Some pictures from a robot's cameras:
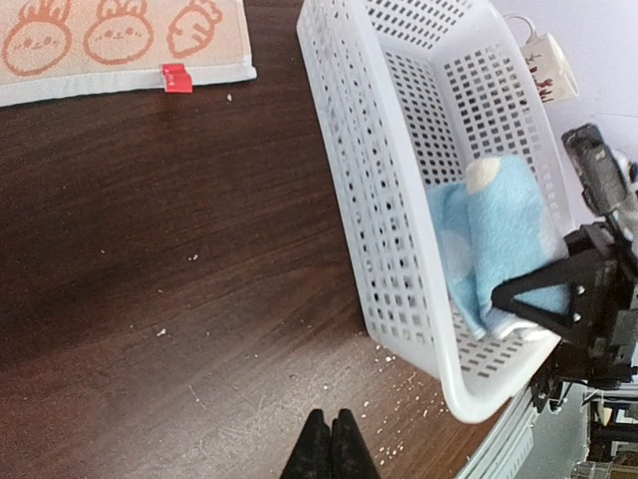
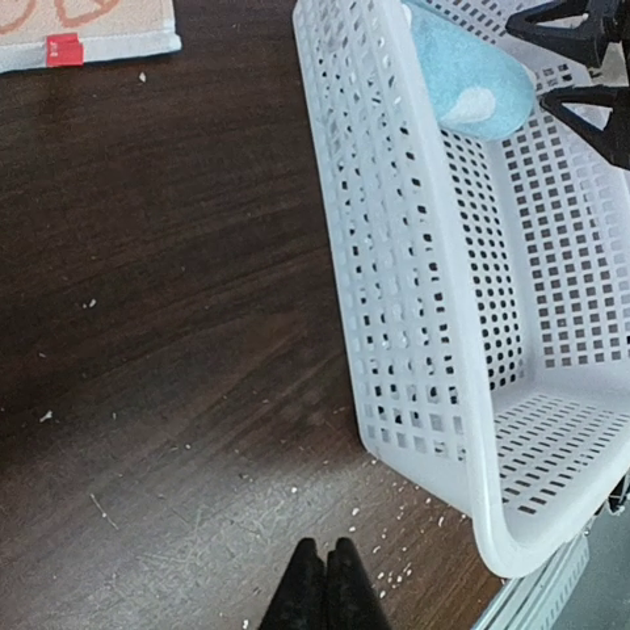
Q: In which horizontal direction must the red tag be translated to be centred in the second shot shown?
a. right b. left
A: a
